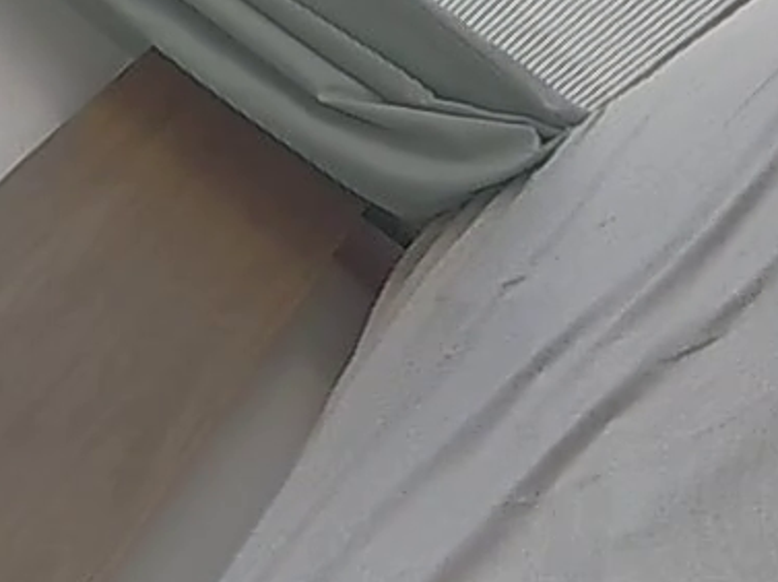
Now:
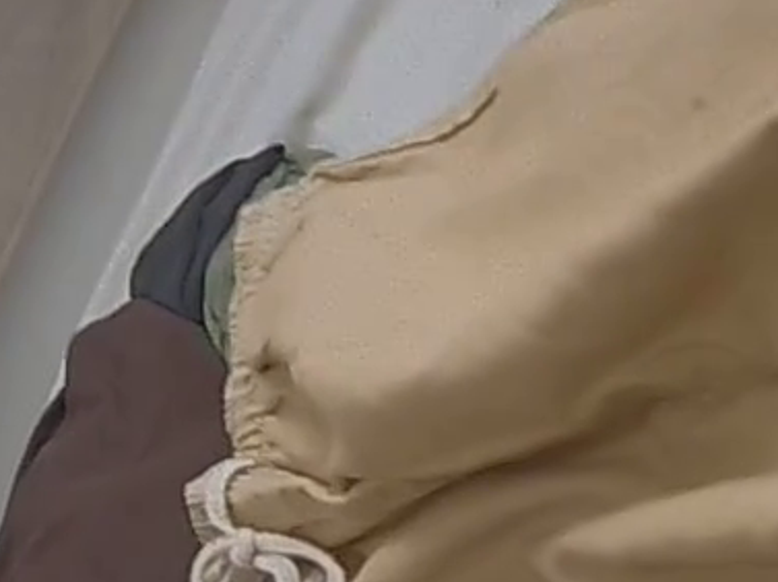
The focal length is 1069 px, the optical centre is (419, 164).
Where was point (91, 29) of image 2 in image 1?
[160, 460]
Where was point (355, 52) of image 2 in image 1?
out of view
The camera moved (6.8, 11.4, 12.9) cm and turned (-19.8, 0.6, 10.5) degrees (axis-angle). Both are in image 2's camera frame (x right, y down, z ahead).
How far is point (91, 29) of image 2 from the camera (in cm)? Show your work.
Same point in image 1: (160, 460)
Lens distortion: too large to triangulate
Depth by eye ≈ 111.7 cm
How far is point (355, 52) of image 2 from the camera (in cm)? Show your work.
Same point in image 1: out of view, so can't triangulate
Depth by eye ≈ 60.7 cm
